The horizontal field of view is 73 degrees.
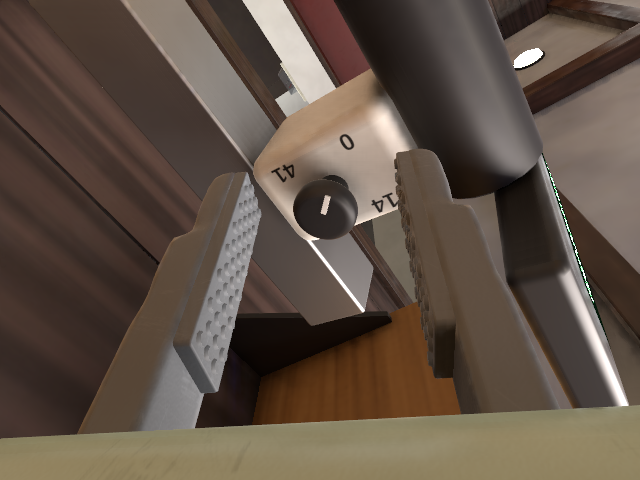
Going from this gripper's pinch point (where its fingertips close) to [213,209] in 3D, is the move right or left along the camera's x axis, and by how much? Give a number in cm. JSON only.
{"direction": "left", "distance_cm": 2.8}

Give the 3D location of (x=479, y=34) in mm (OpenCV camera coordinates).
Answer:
(56, -72, 150)

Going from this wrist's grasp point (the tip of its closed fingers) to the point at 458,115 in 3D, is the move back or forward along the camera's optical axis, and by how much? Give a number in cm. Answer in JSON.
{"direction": "forward", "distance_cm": 2.8}

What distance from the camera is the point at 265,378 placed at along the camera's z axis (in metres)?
0.483

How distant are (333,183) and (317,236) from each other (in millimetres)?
24

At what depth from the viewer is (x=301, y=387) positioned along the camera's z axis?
43.9 centimetres

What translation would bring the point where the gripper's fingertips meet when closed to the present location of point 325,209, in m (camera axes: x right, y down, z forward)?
(0.000, 0.012, 0.032)

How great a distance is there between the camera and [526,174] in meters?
0.175

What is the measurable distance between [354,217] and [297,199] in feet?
0.077

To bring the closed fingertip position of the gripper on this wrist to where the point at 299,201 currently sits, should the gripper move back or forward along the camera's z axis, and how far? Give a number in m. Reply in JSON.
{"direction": "forward", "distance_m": 0.034}

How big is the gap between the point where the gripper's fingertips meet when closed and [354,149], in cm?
4.4

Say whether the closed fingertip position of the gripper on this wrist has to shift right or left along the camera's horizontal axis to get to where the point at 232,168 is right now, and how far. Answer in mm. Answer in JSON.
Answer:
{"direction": "left", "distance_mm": 43}

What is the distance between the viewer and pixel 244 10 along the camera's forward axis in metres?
2.978

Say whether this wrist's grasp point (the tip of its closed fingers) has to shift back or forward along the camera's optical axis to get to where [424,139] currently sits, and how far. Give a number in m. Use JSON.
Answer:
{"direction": "forward", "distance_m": 0.042}

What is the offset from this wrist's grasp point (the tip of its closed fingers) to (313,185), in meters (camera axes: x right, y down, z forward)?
(-0.004, 0.003, 0.032)

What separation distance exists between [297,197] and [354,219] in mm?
24

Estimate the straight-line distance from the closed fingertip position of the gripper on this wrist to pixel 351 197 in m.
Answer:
0.035

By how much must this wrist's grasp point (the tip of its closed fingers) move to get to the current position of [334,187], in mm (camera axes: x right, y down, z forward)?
(4, 3, 30)

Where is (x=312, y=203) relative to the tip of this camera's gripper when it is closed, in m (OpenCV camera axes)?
(-0.005, 0.009, 0.033)

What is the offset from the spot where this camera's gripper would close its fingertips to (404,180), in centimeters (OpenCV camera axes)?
(1.9, 0.9, -2.9)
